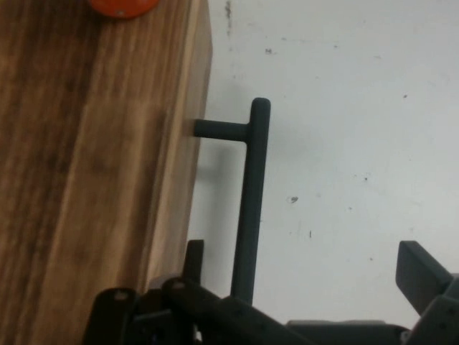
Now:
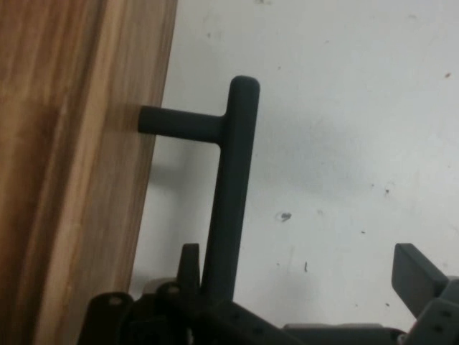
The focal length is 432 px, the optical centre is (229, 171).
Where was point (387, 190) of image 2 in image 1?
[366, 178]
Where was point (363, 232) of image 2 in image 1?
[351, 208]
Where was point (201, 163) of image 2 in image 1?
[232, 164]
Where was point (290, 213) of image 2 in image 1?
[297, 196]
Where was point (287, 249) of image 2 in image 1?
[296, 221]
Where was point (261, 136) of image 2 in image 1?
[274, 143]
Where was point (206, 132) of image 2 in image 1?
[238, 134]
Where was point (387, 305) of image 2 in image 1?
[370, 259]
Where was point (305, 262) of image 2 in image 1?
[310, 231]
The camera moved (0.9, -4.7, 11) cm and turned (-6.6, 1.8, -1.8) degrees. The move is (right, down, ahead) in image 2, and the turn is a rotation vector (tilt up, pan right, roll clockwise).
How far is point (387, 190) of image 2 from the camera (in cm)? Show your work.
In image 1: (366, 178)
Lens distortion: small
Without the rotation = (366, 178) rotated by (6.6, -1.8, 1.8) degrees = (352, 132)
Disparity in y = 132 - 190 = -58 px
Pixels from centre = 132 - 171 = -39 px
Depth = (focal length * move down - pixels from centre * move ahead) / disparity = (432 * (-4.7) - (-39) * 11) / (-58) = (-2030.4 - (-429)) / (-58) = -1601.4 / (-58) = 27.6 cm
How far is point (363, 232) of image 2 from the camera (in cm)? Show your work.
In image 1: (351, 208)
Lens distortion: small
Without the rotation = (351, 208) rotated by (6.6, -1.8, 1.8) degrees = (336, 162)
Disparity in y = 162 - 232 = -70 px
Pixels from centre = 162 - 171 = -9 px
Depth = (focal length * move down - pixels from centre * move ahead) / disparity = (432 * (-4.7) - (-9) * 11) / (-70) = (-2030.4 - (-99)) / (-70) = -1931.4 / (-70) = 27.6 cm
